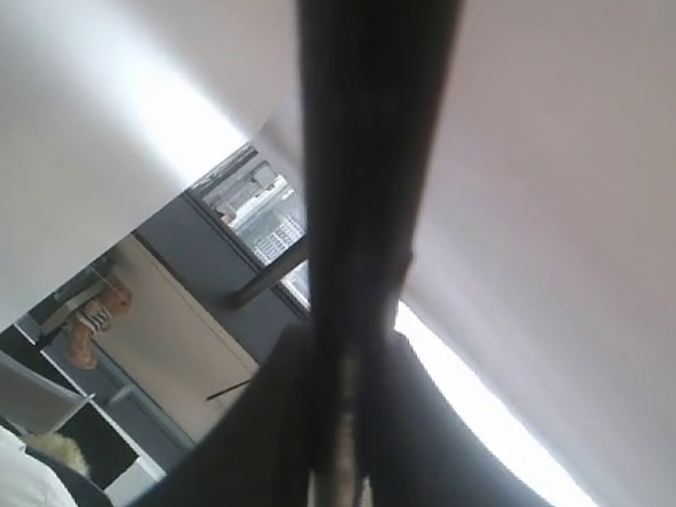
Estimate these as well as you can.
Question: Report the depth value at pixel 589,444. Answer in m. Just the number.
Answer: 0.690

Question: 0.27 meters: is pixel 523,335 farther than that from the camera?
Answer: Yes.

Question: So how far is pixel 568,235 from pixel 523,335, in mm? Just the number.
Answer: 178

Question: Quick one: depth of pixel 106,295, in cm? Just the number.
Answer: 260.4

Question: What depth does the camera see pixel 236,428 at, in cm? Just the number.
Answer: 8.5

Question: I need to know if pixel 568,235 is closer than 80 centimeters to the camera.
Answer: Yes.

